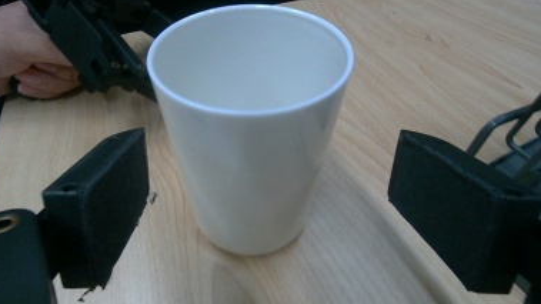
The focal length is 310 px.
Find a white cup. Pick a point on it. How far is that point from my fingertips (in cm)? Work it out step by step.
Where the fingertips would meet: pixel (262, 150), depth ≈ 11.2 cm
White cup: pixel (250, 63), depth ≈ 15.0 cm
Forward = object depth - fingertip depth = 15.0 - 11.2 = 3.8 cm
Right of the fingertips ≈ -0.3 cm
Down from the fingertips ≈ -4.0 cm
Straight-line distance = sqrt(forward^2 + right^2 + down^2) = sqrt(3.8^2 + (-0.3)^2 + (-4.0)^2) = 5.5 cm
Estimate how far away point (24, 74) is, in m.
0.230
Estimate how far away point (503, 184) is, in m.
0.064
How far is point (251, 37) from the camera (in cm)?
14.3
